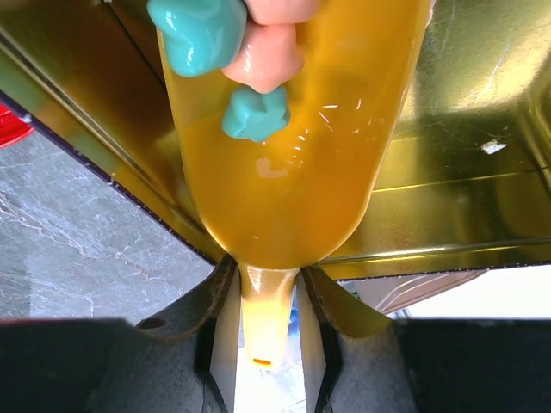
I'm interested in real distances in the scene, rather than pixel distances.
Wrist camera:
Pixel (126, 203) lies at a distance from pixel (228, 61) of about 11.2 cm.
The distance between the camera and pixel (276, 204) comes out to 11.4 cm.
Comparing pixel (306, 257) and pixel (228, 61), the more distant object is pixel (306, 257).
Relative to the camera, pixel (31, 250) sits at a depth of 17.4 cm.
The segment joining pixel (207, 191) and pixel (378, 96) has a length of 6.0 cm.
